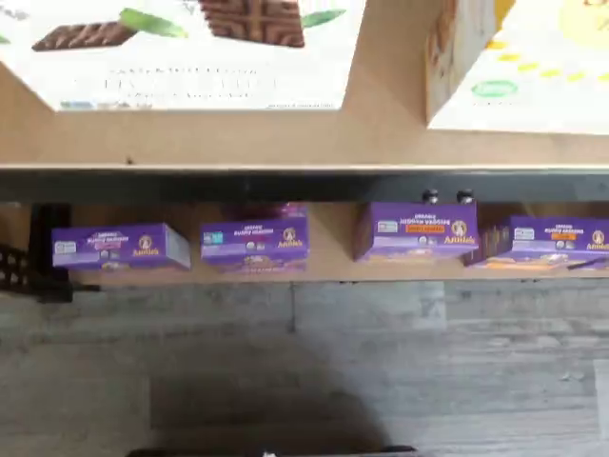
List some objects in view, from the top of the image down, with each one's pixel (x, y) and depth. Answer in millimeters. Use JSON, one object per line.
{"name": "white chocolate box", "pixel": [73, 54], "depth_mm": 226}
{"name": "white chocolate box", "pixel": [529, 66], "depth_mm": 219}
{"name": "purple snack box", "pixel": [385, 231], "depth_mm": 742}
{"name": "purple snack box", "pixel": [524, 243], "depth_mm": 756}
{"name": "purple snack box", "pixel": [271, 245], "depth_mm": 734}
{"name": "purple snack box", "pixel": [149, 246], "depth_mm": 727}

